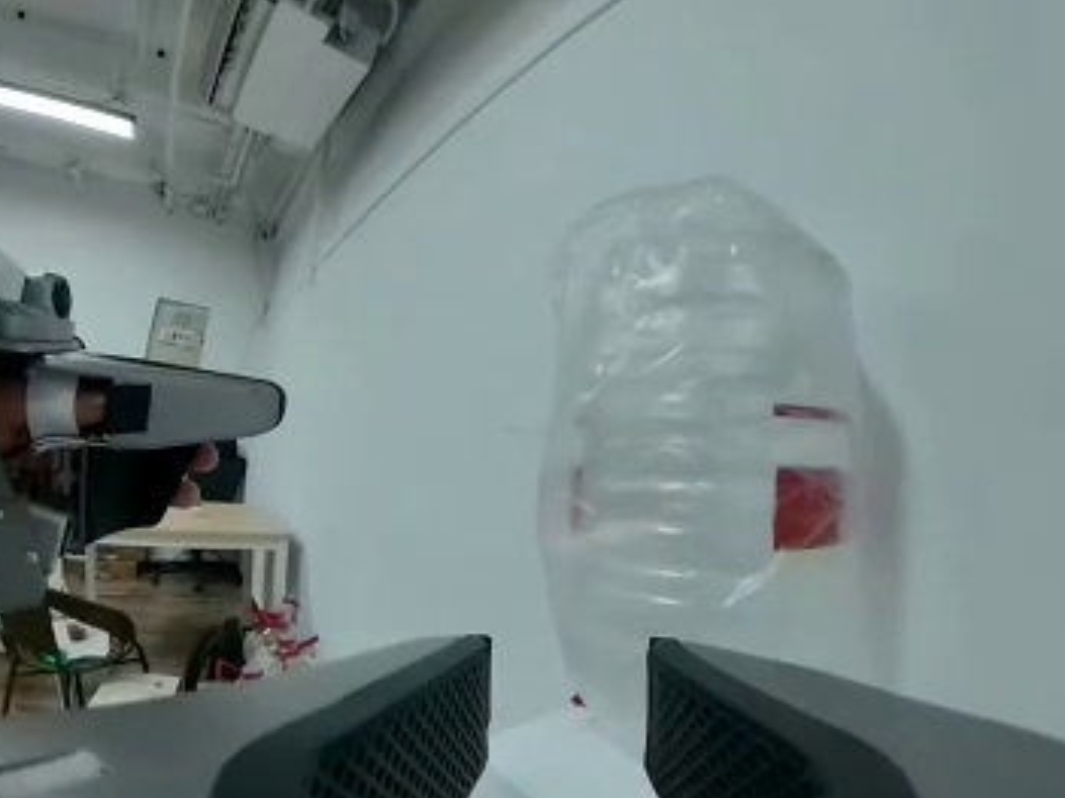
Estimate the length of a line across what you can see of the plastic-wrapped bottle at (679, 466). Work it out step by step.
Actual size ≈ 24.6 cm
Endpoints: (543, 470), (852, 463)
Size in the image = √((852 - 543)² + (470 - 463)²) = 309 px
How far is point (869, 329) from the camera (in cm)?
43.4
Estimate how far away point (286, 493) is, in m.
2.036
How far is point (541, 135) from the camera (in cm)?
93.2
